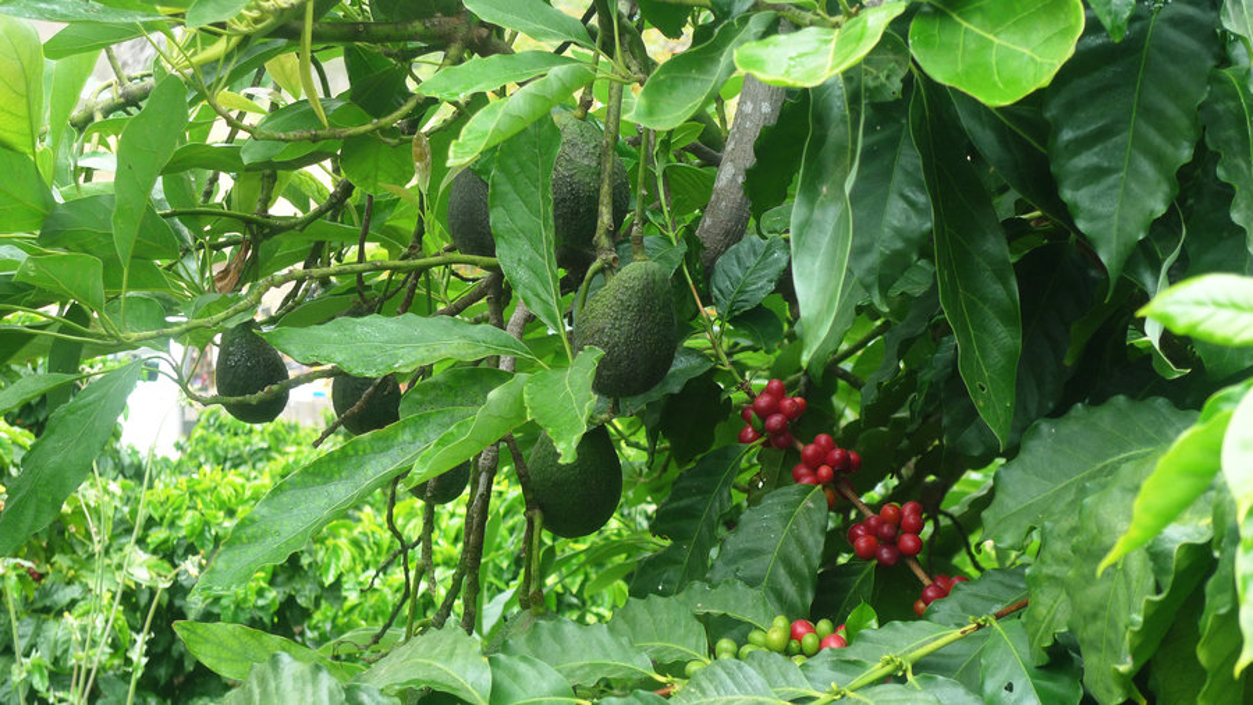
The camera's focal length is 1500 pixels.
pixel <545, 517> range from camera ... 935 mm
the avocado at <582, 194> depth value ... 938 mm
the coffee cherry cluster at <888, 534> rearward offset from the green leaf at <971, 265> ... 248 mm
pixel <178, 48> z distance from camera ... 959 mm
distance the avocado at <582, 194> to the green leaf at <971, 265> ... 257 mm
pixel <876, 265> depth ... 800 mm
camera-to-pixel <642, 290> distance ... 847 mm
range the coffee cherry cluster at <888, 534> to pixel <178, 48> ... 577 mm
